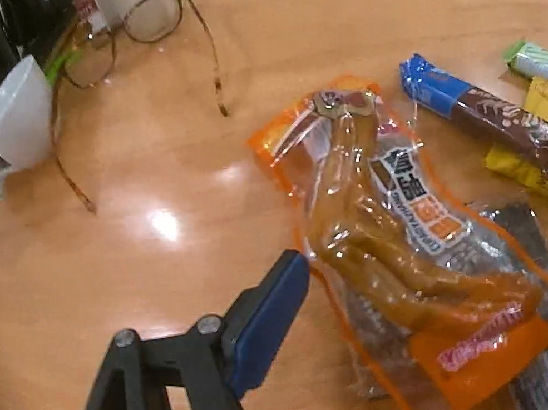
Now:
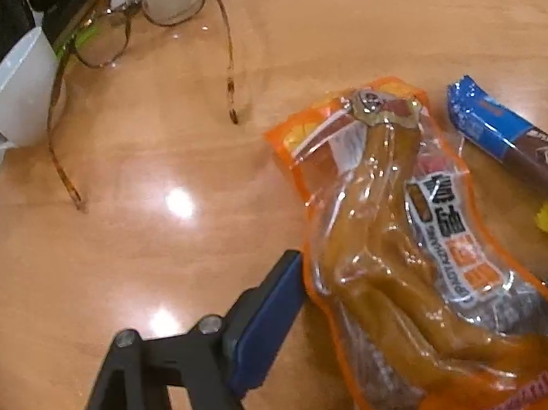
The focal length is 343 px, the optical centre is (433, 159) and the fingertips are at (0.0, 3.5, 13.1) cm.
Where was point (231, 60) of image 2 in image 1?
[216, 63]
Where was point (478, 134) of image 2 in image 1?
[428, 98]
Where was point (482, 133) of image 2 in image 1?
[431, 97]
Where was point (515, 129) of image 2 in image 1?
[458, 90]
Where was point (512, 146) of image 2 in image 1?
[456, 104]
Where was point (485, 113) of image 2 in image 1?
[433, 81]
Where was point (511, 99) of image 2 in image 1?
[457, 69]
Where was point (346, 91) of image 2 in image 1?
[310, 93]
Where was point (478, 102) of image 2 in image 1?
[426, 74]
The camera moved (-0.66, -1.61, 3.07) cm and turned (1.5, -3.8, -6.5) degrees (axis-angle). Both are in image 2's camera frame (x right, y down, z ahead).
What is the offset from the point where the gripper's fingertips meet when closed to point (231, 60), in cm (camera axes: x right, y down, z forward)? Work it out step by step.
Match in image 1: (216, 63)
Lens distortion: too large to triangulate
Depth ~ 17.7 cm
Right of the camera ~ -12.4 cm
Down from the camera ~ -6.1 cm
Offset = (right, down, depth) - fingertips = (-12.4, -6.1, 17.7) - (0.0, 3.5, 13.1) = (-12.4, -9.6, 4.6) cm
Would the fingertips close on that exact spot? no
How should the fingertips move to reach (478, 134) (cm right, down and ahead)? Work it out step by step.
Match in image 1: (428, 98)
Lens distortion: small
Without the rotation = (428, 98) rotated by (-1.5, 3.8, 6.5) degrees = (457, 108)
Parallax in y = 108 - 134 = -26 px
Pixels from centre = 108 - 159 = -51 px
Depth = (focal length * move down - pixels from centre * move ahead) / parallax = (343 * (-1.61) - (-51) * 3.07) / (-26) = (-552.23 - (-156.57)) / (-26) = -395.66 / (-26) = 15.2 cm
Right of the camera = (x - centre x) * depth / focal length = (478 - 433) * 15.2 / 343 = 2.0 cm
Down from the camera = (y - centre y) * depth / focal length = (134 - 159) * 15.2 / 343 = -1.1 cm
Offset = (right, down, depth) - fingertips = (2.0, -1.1, 15.2) - (0.0, 3.5, 13.1) = (2.0, -4.6, 2.1) cm
Would the fingertips close on that exact spot? no
